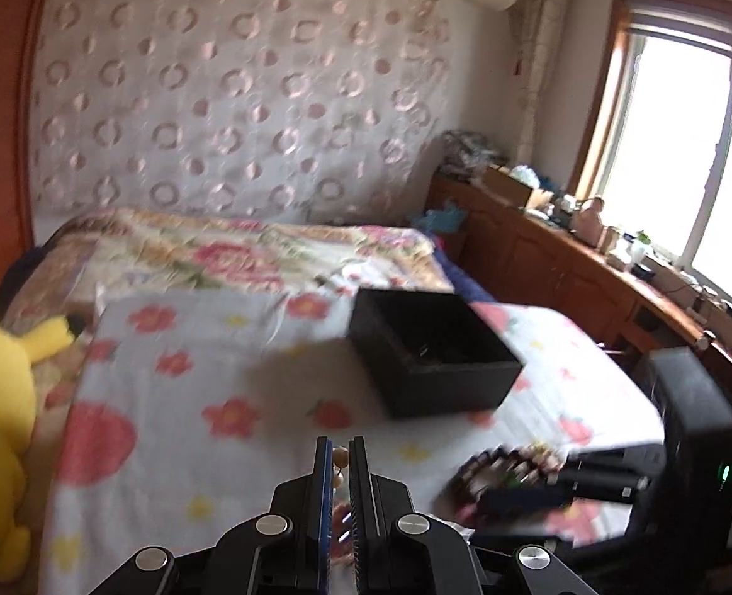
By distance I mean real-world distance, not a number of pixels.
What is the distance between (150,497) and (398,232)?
1.493m

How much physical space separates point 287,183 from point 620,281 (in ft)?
5.673

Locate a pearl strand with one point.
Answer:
[340,458]

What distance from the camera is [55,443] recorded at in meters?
0.381

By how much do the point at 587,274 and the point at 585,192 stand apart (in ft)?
2.535

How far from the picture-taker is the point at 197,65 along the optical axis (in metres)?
1.561

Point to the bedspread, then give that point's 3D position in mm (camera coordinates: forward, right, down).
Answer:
(191, 428), at (248, -127, 92)

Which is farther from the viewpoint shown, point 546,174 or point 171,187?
point 546,174

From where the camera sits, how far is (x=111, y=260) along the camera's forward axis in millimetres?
881

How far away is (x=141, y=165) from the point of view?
1694 mm

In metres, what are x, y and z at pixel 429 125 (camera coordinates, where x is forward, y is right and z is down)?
(2.198, 0.396, -1.062)

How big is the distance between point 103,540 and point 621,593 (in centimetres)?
28.2

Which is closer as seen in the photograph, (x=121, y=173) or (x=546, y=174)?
(x=121, y=173)

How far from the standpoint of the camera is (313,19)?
5.410 ft

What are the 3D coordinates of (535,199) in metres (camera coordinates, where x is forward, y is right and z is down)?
(1.821, 0.870, -0.525)

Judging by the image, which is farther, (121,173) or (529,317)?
(121,173)

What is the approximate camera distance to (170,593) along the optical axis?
0.050 metres

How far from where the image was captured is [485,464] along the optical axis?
0.878ft

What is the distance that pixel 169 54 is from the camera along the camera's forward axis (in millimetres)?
1469
